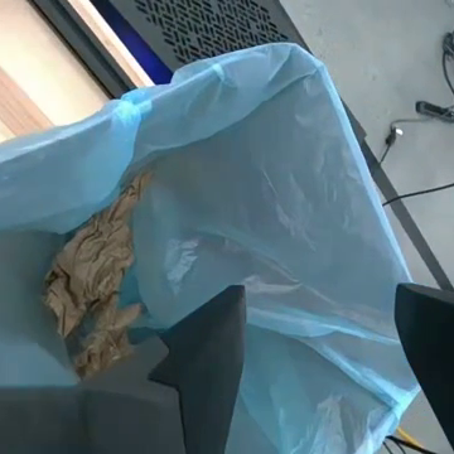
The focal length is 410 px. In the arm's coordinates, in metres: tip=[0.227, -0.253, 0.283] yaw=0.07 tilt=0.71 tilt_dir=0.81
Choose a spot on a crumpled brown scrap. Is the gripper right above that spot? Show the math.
Crumpled brown scrap: pixel (97, 284)
Spot straight below the gripper: (321, 298)
Error right in the image: about -0.023 m
Error up in the image: about -0.003 m
Image right, in the arm's axes = (cos(yaw), sin(yaw)) = (cos(0.07), sin(0.07)) = (0.998, 0.070)
Image up, in the arm's axes = (-sin(yaw), cos(yaw)) = (-0.070, 0.998)
Move = error right * image right + error up * image up = -0.023 * (0.998, 0.070) + (-0.003) * (-0.070, 0.998) = (-0.023, -0.005) m
New position = tip + move = (0.227, -0.253) + (-0.023, -0.005) = (0.204, -0.258) m
Distance to move = sqrt((-0.023)^2 + (-0.005)^2) = 0.024 m
Lined up (within 0.02 m)? 0.024 >= 0.02, so no
